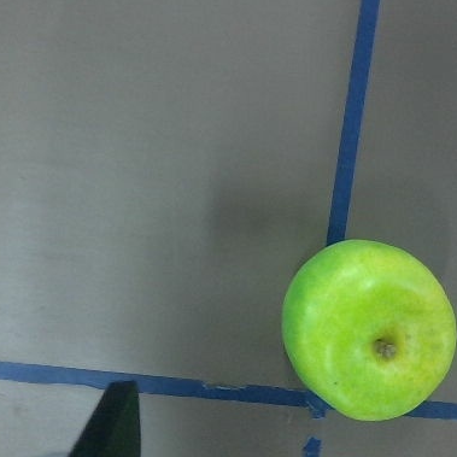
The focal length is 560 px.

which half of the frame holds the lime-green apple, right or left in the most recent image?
right

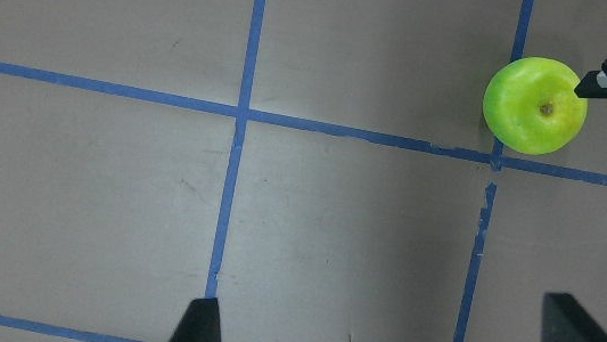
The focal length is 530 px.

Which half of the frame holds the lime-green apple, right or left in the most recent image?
right

